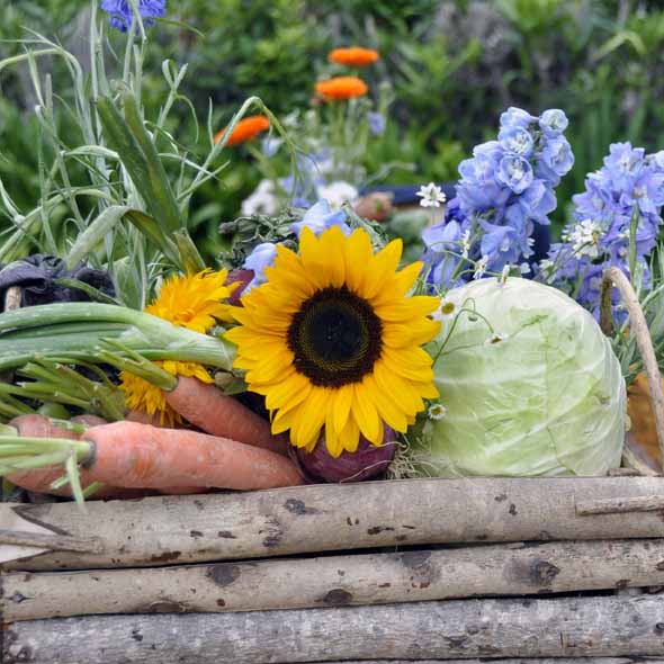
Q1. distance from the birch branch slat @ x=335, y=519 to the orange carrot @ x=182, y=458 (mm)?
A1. roughly 103 millimeters

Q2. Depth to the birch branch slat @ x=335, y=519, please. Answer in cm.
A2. roughly 102.7 centimeters

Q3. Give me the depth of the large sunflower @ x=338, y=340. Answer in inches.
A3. roughly 40.3 inches

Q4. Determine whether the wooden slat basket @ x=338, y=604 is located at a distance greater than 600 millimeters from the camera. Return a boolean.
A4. true

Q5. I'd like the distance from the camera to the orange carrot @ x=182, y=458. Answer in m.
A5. roughly 1.019 meters

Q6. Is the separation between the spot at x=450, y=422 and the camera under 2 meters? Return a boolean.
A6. true

